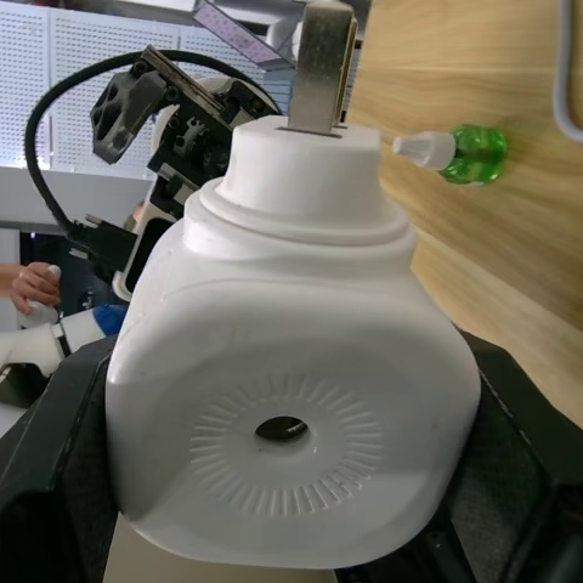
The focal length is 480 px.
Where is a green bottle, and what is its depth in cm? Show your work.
Location: (468, 154)
Endpoints: (402, 154), (505, 154)
Apparent size = 505 - 402 = 103 px
True size ~ 7.4 cm
Depth = focal length * true size / apparent size = 480 * 7.4 / 103 = 34.5 cm
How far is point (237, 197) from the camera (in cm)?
6.9
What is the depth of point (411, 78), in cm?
49.0
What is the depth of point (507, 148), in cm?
34.6
